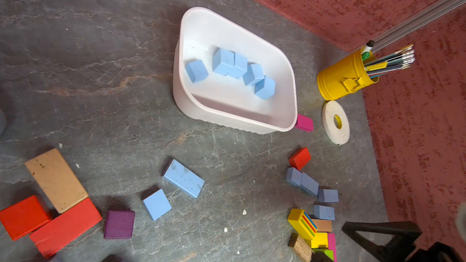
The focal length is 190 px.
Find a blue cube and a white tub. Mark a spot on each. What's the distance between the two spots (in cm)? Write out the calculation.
Blue cube: at (197, 72), depth: about 33.4 cm
White tub: at (218, 100), depth: about 36.6 cm
Gap across the image: about 5.2 cm
Depth gap = 36.6 - 33.4 = 3.2 cm
Straight-line distance = sqrt(gap across the image^2 + depth gap^2) = sqrt(5.2^2 + 3.2^2) = 6.1 cm
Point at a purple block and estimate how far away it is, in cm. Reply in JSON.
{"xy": [118, 228], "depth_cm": 22.4}
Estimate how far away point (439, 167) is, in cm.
57.6
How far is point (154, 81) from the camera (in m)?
0.310
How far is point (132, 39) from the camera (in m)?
0.304
